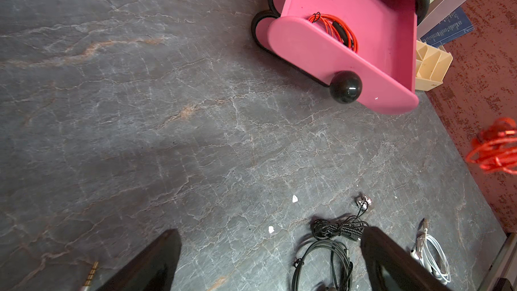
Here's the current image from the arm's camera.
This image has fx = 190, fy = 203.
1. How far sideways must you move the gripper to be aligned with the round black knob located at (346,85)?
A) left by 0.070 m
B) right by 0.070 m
B
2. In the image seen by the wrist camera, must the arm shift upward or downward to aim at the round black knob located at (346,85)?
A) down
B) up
B
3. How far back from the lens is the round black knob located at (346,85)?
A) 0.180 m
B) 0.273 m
A
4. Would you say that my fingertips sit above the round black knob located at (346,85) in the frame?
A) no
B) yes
A
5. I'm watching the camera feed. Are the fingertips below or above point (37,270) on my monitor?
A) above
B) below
A
